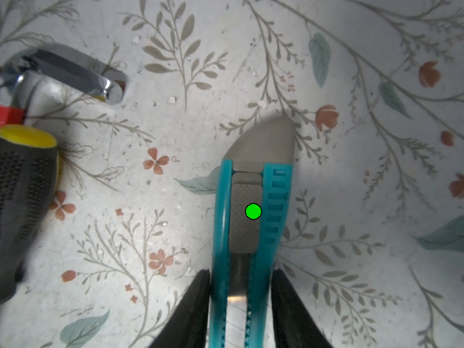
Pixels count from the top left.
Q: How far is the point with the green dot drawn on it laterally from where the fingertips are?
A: right 6 mm
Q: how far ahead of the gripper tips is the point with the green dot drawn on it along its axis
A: 6 mm
